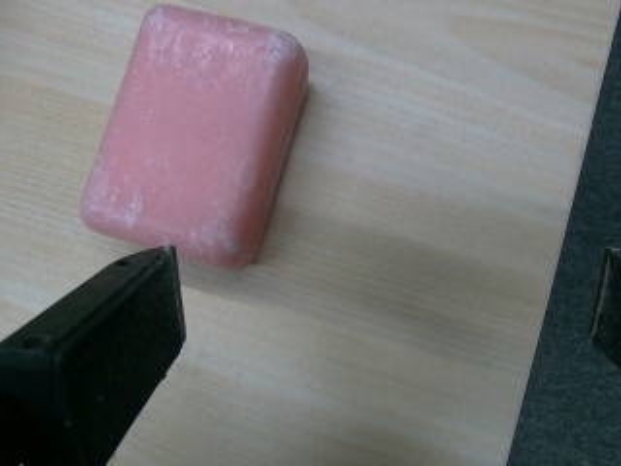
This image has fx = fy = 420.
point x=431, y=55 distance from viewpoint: 15 cm.
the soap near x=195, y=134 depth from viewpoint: 13 cm.
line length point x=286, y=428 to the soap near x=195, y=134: 10 cm.
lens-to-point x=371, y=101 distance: 16 cm.
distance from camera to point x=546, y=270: 14 cm.
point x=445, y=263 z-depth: 15 cm.
